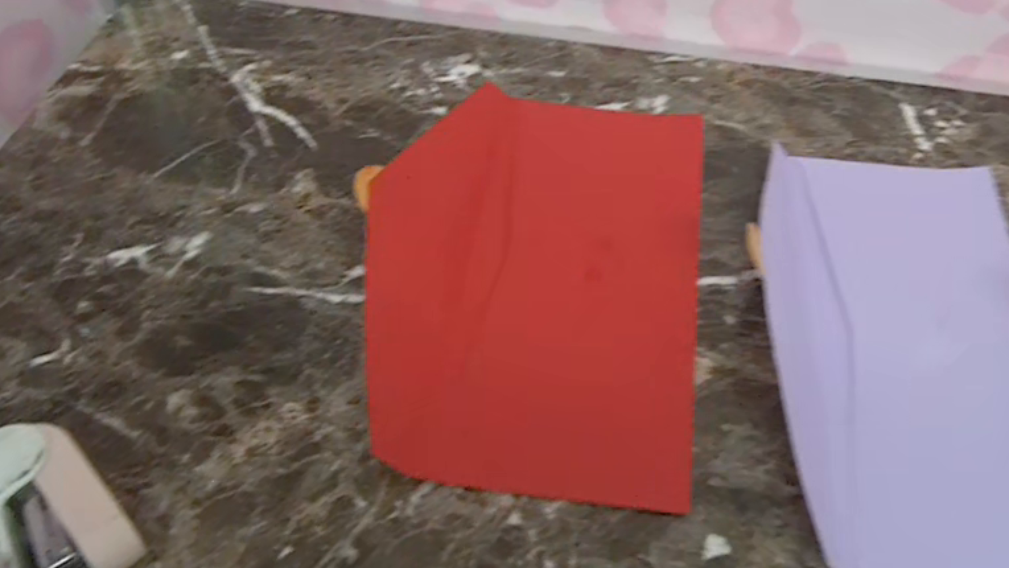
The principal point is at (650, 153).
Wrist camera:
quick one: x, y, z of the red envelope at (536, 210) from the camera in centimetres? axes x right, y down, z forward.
(-4.5, 2.3, 44.2)

